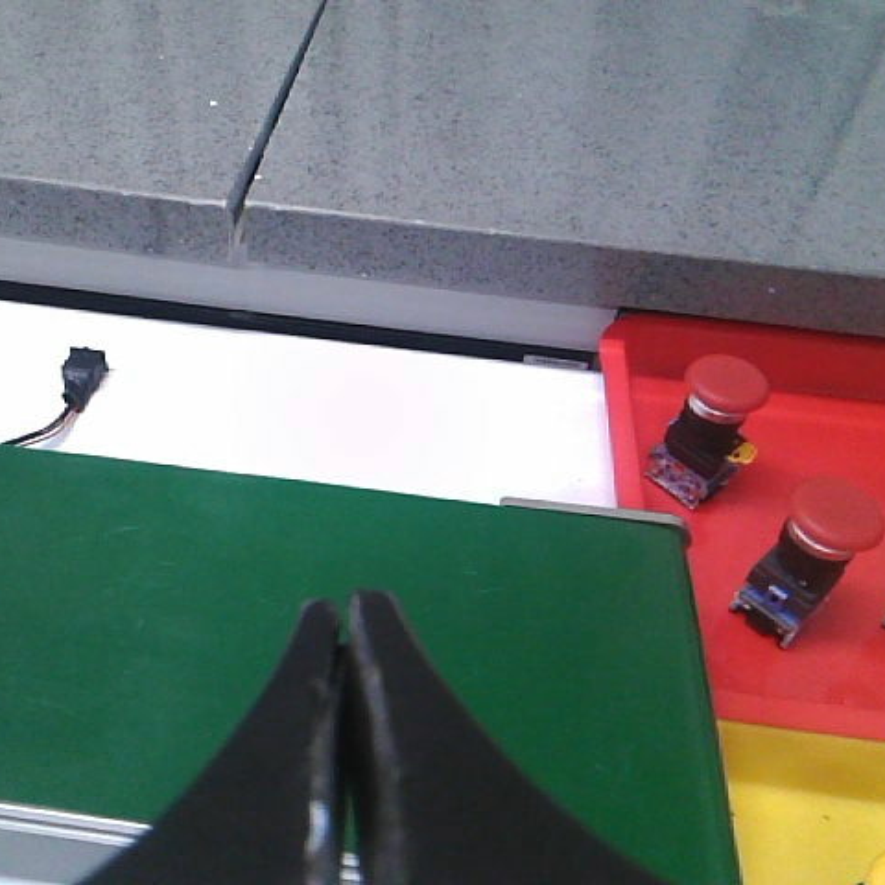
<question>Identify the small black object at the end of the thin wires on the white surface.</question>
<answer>A plastic cable connector</answer>
<question>What 3D move, in the hand's own frame, puts the fingertips on the yellow tray at (815, 802)?</question>
<answer>right: 18.7 centimetres; down: 20.1 centimetres; forward: 19.4 centimetres</answer>
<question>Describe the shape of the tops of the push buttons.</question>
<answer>Round, like mushroom caps</answer>
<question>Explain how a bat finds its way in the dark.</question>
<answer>Many bats make high-pitched calls and listen for the echoes.</answer>
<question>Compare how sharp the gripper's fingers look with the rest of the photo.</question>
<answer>The gripper's fingers are blurry, while the things beyond them look sharper.</answer>
